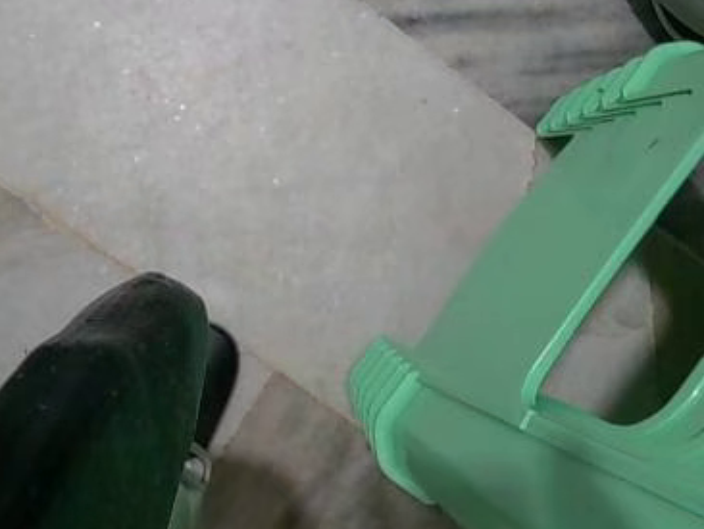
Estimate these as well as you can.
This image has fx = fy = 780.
Seen from the camera, pixel <197, 149> lies at a depth of sixty-five centimetres.
In camera coordinates, pixel <147, 166> has a depth of sixty-four centimetres.
distance from pixel <283, 158> to pixel <197, 149> is roughly seven centimetres
